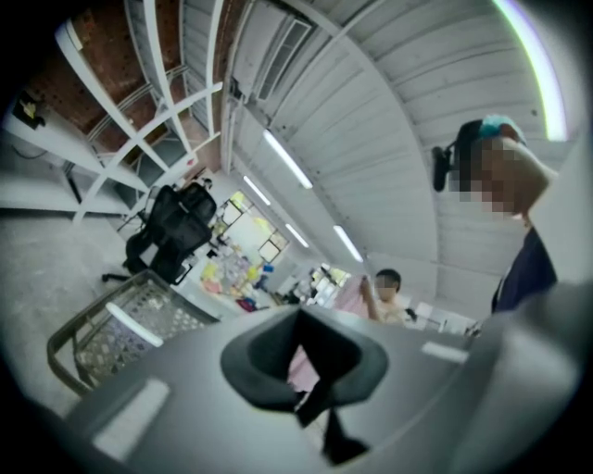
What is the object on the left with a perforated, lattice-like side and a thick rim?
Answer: It is a basket.
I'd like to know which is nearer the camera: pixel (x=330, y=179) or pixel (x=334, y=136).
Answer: Pixel (x=334, y=136)
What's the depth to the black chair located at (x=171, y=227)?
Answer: ~0.68 m
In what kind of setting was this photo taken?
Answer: The photo was taken indoors, in a large workspace with a high, pale ceiling.
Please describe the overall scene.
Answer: A wide, circular view shows a bright indoor space with strip lights along the ceiling and white frames on the left. Two people with pixelated faces are on the right side, and the area further back is cluttered with assorted items. Part of the gripper appears in the foreground.
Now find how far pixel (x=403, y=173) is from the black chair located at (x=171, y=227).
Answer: ~2.14 m
